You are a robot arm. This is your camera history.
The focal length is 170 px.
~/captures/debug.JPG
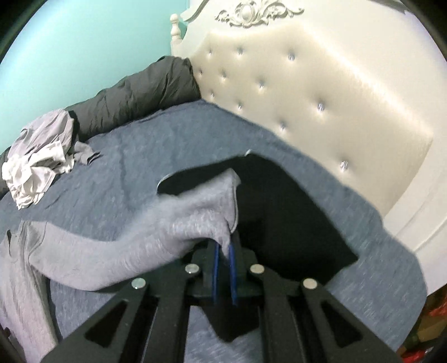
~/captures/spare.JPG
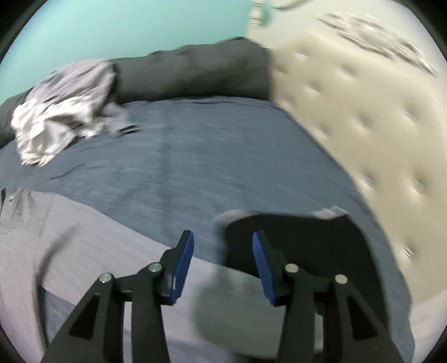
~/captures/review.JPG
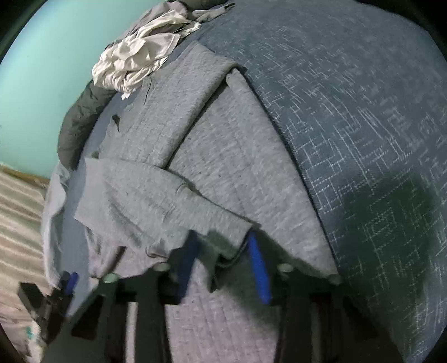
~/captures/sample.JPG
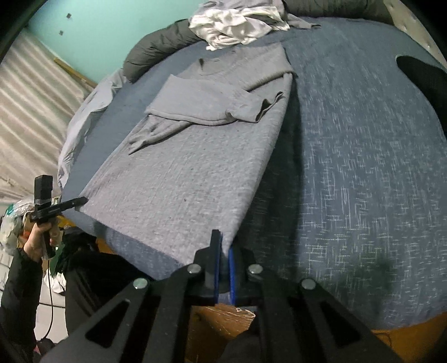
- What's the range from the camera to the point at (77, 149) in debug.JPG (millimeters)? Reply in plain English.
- Looking through the camera, the point at (77, 149) in debug.JPG is about 490 millimeters away.
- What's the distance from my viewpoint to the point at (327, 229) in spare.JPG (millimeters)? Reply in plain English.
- Relative to the camera, the point at (327, 229) in spare.JPG sits at a depth of 198 millimeters.
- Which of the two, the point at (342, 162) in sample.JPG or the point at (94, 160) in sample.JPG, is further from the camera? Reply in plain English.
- Between the point at (342, 162) in sample.JPG and the point at (94, 160) in sample.JPG, the object deeper in the scene is the point at (94, 160) in sample.JPG.
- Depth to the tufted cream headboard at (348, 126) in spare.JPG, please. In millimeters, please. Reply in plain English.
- The z-distance from the camera to the tufted cream headboard at (348, 126) in spare.JPG is 296 millimeters.
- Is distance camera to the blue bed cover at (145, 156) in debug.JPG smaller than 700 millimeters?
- yep
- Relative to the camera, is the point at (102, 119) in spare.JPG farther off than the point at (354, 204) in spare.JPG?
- yep
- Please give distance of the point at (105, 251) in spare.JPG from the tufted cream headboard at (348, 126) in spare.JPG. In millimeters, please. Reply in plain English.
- distance from the point at (105, 251) in spare.JPG to the tufted cream headboard at (348, 126) in spare.JPG is roughly 536 millimeters
